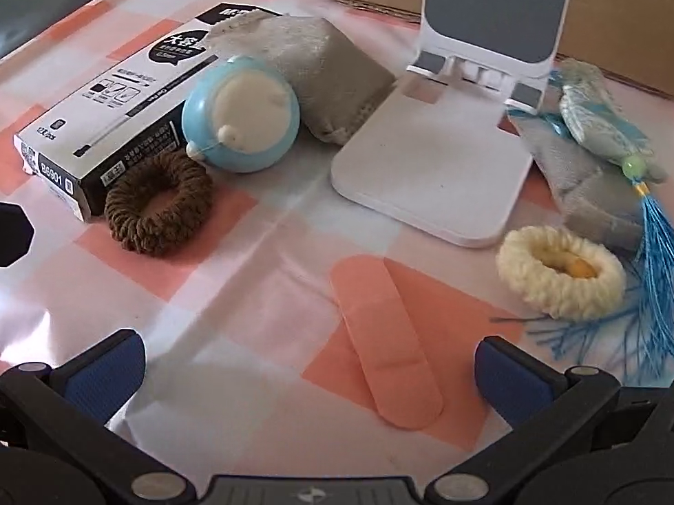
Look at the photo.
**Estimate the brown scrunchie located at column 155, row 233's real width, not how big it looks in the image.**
43mm

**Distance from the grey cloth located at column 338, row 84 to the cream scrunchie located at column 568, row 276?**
127mm

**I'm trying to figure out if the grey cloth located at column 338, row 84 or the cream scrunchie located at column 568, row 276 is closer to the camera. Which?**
the cream scrunchie

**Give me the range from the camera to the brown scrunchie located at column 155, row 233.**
178mm

